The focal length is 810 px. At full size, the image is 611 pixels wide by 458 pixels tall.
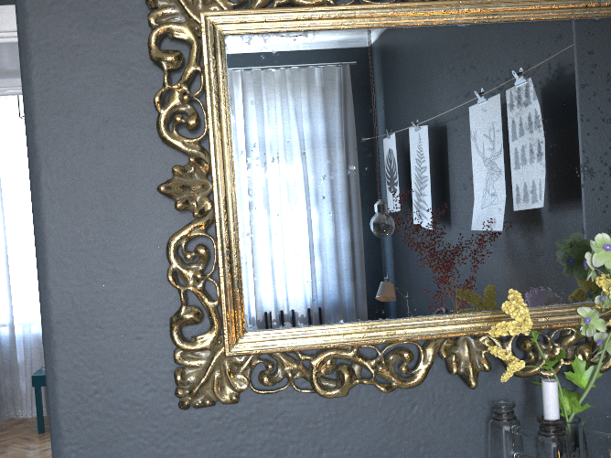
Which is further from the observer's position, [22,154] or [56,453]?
[22,154]

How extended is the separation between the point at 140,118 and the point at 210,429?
1.85 ft

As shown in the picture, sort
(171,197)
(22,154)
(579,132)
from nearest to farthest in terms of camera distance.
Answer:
1. (171,197)
2. (579,132)
3. (22,154)

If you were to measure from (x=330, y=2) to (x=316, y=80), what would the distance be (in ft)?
0.45

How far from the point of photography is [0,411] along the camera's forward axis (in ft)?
22.5

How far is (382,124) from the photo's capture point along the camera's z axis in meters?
1.45

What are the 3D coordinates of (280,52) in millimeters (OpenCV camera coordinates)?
(-44, -309, 1427)

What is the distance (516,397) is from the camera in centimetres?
151

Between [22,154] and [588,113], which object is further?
[22,154]

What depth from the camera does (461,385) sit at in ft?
4.91

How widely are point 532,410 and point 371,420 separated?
31 centimetres

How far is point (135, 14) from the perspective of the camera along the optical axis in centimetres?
142

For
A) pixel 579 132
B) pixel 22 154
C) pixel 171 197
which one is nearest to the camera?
pixel 171 197

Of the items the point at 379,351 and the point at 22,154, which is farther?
the point at 22,154

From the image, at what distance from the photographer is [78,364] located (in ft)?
4.62

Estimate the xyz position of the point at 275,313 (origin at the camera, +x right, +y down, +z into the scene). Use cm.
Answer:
(-5, 15, 143)

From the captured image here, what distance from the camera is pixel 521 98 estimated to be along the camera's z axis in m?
1.48

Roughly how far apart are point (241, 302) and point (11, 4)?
61.3 inches

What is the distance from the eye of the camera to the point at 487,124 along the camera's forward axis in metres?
1.48

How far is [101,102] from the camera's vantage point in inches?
55.5

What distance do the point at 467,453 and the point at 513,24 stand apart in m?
0.79

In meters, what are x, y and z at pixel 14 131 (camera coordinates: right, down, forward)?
(-2.48, -0.83, 6.87)

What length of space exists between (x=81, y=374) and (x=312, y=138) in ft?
1.90
